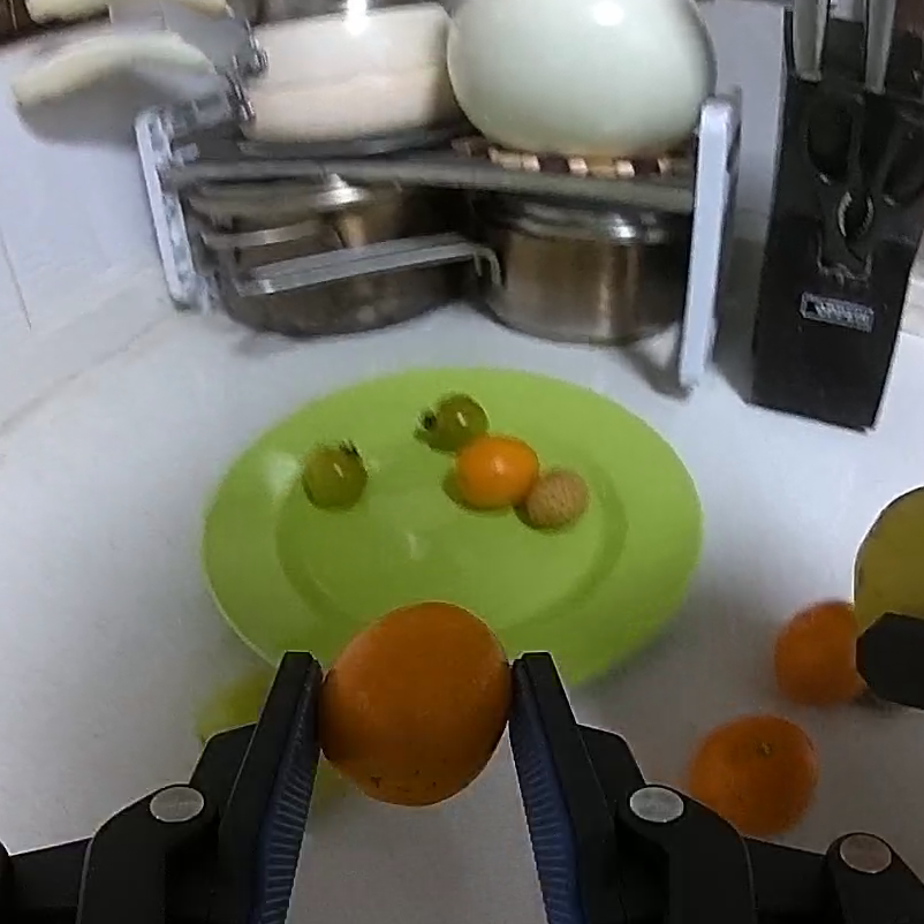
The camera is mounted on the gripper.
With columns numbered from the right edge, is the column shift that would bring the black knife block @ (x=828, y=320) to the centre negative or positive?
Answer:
positive
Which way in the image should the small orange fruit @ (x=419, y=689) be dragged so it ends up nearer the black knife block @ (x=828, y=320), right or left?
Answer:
right
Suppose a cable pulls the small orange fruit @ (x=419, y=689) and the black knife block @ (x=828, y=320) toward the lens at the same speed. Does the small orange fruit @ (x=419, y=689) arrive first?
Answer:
yes
